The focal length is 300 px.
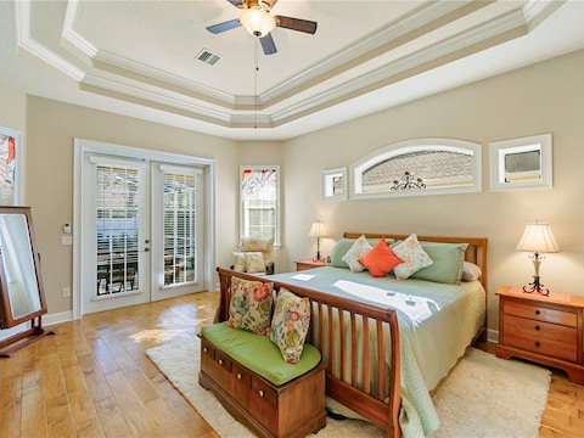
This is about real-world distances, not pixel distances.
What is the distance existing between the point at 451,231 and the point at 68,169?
16.2 feet

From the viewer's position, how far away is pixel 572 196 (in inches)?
98.7

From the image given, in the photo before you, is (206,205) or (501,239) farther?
(206,205)

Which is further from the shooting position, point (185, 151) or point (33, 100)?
point (185, 151)

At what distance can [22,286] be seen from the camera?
3604 mm

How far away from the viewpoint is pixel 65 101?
4.13 m

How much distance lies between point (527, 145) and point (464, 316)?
6.05 ft

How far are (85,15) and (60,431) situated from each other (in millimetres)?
3262

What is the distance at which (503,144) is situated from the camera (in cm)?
292

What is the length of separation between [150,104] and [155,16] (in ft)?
5.41

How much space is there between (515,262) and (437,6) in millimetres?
2535

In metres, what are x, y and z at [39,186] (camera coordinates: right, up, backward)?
(-3.10, 0.40, -4.02)

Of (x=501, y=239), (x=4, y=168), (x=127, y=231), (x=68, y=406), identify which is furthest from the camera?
(x=127, y=231)

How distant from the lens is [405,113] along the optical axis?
3.79 m

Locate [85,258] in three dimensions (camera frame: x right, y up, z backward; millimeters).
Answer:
(-2833, -550, -4449)

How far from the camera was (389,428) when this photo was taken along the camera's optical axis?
1643 millimetres

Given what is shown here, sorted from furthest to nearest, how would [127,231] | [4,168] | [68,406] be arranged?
[127,231]
[4,168]
[68,406]

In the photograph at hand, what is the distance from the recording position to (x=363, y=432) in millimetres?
1832

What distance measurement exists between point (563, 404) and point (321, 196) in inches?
147

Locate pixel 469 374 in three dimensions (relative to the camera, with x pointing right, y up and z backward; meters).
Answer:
(1.51, -1.31, -2.38)

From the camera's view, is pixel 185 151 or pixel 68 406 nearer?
pixel 68 406

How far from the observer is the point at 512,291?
8.48ft

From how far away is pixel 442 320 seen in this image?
214 cm
